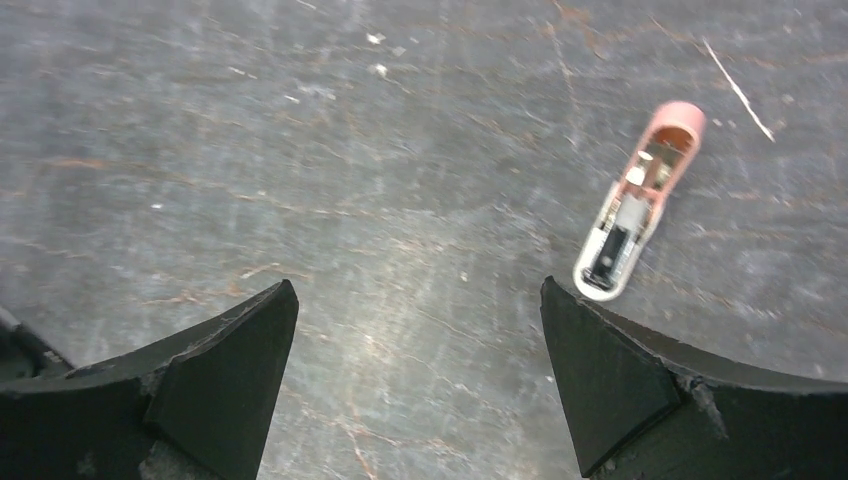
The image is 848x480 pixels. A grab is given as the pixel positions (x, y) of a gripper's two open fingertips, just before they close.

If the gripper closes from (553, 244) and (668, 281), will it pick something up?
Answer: No

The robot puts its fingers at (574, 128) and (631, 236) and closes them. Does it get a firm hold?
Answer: No

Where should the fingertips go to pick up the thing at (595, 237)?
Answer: [[588, 150], [723, 191]]

